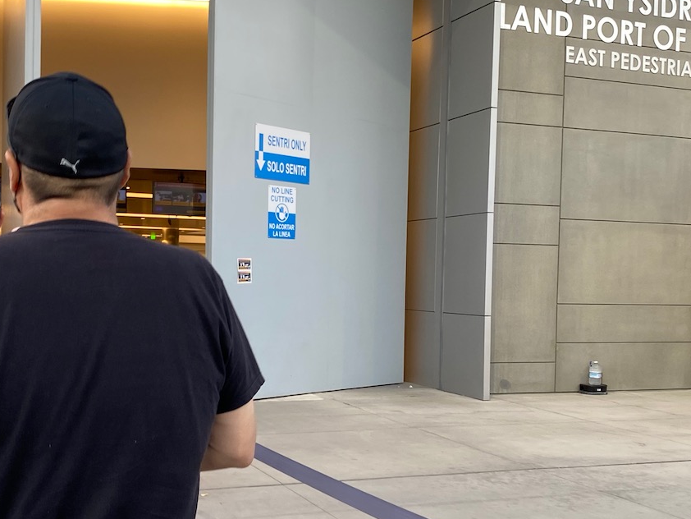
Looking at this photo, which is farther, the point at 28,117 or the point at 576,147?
the point at 576,147

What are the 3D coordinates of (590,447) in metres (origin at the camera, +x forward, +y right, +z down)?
(7.92, 2.09, 1.60)

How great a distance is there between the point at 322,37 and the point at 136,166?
7237mm

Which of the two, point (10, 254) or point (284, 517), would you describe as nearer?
point (10, 254)

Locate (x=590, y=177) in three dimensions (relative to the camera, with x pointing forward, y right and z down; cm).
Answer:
(1174, 304, -100)

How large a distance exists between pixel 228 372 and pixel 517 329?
33.0 feet

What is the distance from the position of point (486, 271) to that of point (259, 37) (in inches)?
146

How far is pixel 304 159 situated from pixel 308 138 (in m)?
0.26

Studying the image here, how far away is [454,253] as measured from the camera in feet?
37.9

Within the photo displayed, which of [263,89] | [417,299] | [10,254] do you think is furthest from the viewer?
[417,299]

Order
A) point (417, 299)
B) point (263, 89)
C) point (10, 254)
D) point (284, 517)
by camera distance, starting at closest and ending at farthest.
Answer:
1. point (10, 254)
2. point (284, 517)
3. point (263, 89)
4. point (417, 299)

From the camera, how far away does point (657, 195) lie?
40.0 ft

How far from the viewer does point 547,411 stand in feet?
33.1

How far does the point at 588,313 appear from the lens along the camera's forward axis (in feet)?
38.5

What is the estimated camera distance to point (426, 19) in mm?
12286

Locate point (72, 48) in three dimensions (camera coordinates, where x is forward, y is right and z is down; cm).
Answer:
(1668, -487, -376)

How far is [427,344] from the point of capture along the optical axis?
12.0 meters

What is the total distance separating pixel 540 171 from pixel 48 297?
10548mm

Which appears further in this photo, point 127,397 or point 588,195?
point 588,195

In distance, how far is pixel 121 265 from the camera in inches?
54.3

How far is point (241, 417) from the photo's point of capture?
159cm

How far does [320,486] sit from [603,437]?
3396 millimetres

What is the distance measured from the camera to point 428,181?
12.1 metres
